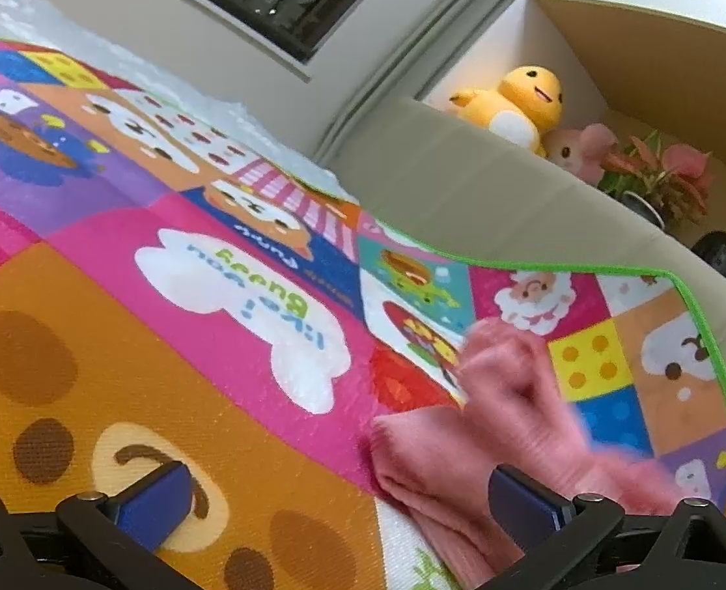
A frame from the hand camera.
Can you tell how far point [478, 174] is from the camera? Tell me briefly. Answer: The distance from the camera to point [478, 174] is 35.9 inches.
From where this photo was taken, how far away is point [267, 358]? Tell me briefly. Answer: Point [267, 358] sits 9.5 inches from the camera.
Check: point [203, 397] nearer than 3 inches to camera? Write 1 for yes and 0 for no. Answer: 0
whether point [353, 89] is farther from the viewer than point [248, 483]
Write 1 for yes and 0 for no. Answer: 1
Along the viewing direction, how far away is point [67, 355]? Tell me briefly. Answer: Point [67, 355] is at a depth of 5.3 inches.
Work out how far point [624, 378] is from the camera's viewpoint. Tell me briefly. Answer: Point [624, 378] has a depth from the camera of 20.5 inches.
